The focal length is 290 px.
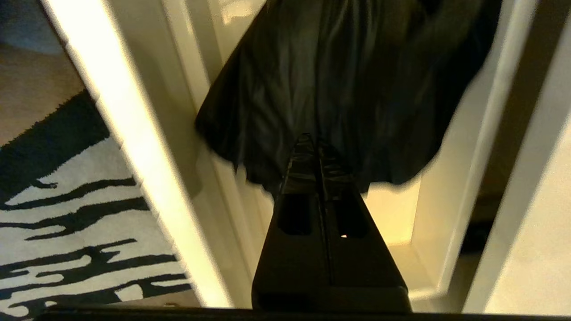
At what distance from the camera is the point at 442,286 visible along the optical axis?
292 millimetres

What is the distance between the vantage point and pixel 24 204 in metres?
0.61

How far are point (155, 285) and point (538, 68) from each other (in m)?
0.91

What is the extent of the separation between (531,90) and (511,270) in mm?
117

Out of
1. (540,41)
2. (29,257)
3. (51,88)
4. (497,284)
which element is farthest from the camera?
(29,257)

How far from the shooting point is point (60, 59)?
1.575 ft

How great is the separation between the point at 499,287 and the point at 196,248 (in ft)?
0.68

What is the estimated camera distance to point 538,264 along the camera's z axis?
18.7 centimetres

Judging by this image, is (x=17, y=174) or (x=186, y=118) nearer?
(x=186, y=118)

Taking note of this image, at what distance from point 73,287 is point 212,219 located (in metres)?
0.83

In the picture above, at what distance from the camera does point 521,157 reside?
156 mm

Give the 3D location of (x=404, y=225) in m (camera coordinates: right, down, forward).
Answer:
(0.132, 0.072, 0.320)

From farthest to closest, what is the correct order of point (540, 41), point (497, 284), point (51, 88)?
1. point (51, 88)
2. point (497, 284)
3. point (540, 41)

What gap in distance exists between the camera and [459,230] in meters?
0.25

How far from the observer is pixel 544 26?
0.452 feet

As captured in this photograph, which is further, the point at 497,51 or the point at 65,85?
the point at 65,85

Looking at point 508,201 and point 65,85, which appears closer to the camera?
point 508,201

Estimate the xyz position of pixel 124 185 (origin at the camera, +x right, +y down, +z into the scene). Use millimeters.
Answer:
(-353, 52, 622)

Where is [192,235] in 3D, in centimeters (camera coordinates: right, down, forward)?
(-5.7, 4.5, 17.3)

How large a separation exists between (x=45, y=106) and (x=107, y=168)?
15.5 centimetres

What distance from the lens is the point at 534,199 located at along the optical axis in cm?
15.3

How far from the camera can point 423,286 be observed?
0.992ft

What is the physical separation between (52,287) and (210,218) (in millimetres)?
855
